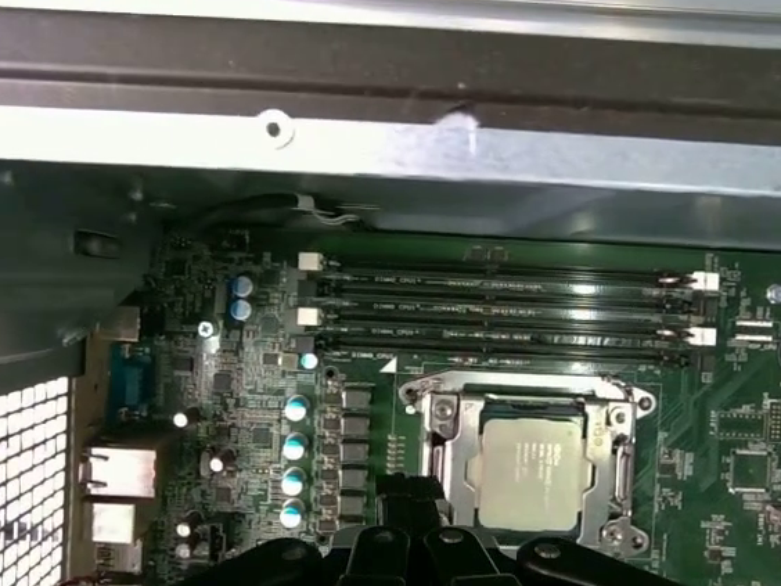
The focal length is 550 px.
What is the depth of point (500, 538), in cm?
21.2
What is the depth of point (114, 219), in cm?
14.3
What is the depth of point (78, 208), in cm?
12.4
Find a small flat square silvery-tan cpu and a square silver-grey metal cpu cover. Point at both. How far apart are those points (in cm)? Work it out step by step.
Small flat square silvery-tan cpu: at (526, 468), depth ≈ 21.0 cm
Square silver-grey metal cpu cover: at (618, 463), depth ≈ 21.3 cm
Difference in the image plane ≈ 3.7 cm
Depth difference = 21.3 − 21.0 = 0.3 cm
Distance = √(difference in the image plane² + depth difference²) = √(3.7² + 0.3²) = 3.7 cm
